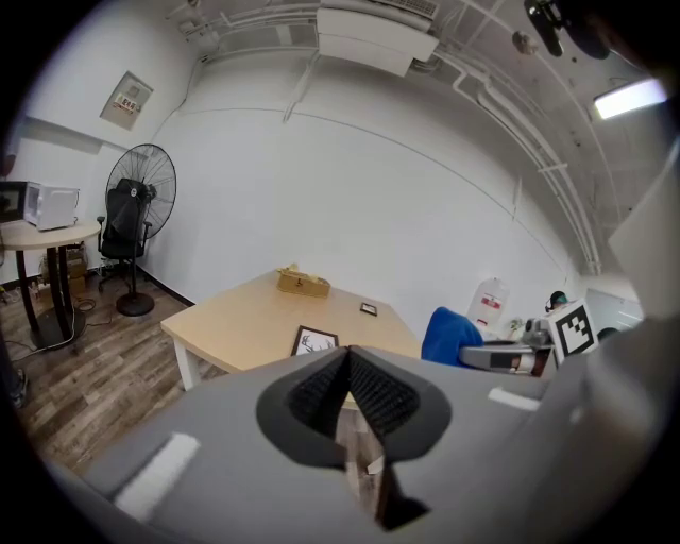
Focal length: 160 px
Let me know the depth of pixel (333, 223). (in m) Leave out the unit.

1.25

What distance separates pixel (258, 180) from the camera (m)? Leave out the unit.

1.19

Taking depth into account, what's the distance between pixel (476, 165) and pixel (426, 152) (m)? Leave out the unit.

0.60

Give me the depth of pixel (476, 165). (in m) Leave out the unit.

1.16

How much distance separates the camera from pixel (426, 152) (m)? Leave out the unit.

1.15

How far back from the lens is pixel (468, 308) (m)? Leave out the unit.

1.36

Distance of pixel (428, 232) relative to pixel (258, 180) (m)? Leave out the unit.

1.54

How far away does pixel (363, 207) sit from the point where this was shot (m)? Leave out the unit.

1.23

